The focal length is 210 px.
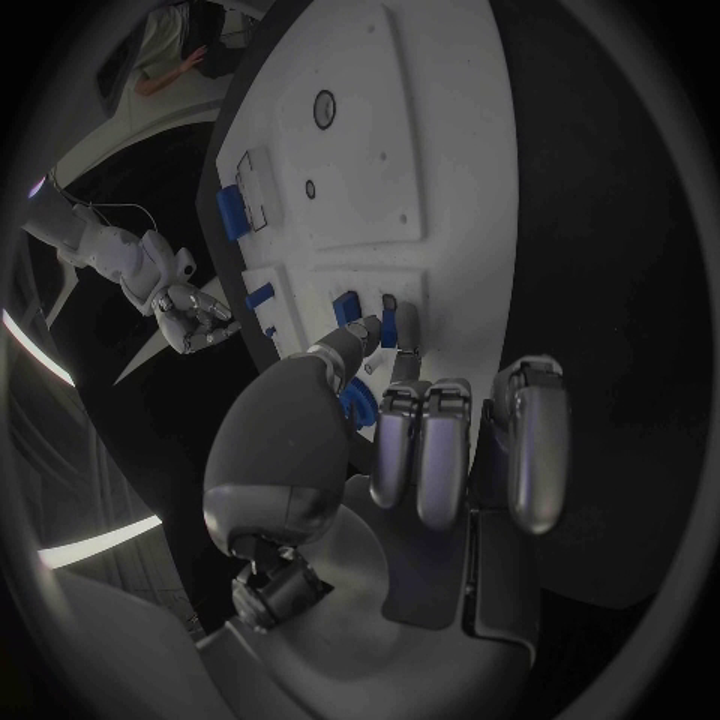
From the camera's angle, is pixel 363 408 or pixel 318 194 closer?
pixel 318 194

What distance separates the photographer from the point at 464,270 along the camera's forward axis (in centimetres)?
10.3

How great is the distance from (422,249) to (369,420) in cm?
17.1

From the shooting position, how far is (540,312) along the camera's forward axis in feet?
0.283

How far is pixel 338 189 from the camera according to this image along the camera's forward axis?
0.121 m

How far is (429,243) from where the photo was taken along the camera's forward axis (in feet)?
0.359

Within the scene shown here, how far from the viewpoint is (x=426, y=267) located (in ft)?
0.389

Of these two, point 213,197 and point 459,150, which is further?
point 213,197

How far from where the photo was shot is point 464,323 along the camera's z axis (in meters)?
0.118

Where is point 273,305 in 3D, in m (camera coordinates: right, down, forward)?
(-0.132, -0.067, 0.282)

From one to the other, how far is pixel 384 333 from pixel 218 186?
42.7cm

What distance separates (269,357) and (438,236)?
511 millimetres

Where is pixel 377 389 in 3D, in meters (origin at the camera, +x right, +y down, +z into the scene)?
(0.015, 0.024, 0.225)

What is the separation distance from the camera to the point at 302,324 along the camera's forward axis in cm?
27.8

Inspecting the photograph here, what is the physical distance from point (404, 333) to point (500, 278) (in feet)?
0.204

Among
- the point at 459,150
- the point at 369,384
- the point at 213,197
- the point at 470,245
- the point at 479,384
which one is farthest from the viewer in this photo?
the point at 213,197

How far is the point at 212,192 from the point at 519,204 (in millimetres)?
534

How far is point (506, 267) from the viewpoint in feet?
0.282

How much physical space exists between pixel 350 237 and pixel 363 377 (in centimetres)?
12.8

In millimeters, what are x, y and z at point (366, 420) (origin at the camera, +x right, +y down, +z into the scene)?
(4, 58, 248)

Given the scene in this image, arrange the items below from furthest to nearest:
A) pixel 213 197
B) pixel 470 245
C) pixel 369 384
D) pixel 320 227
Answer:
pixel 213 197 → pixel 369 384 → pixel 320 227 → pixel 470 245

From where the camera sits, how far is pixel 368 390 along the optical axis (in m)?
0.234

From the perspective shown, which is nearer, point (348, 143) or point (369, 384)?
point (348, 143)
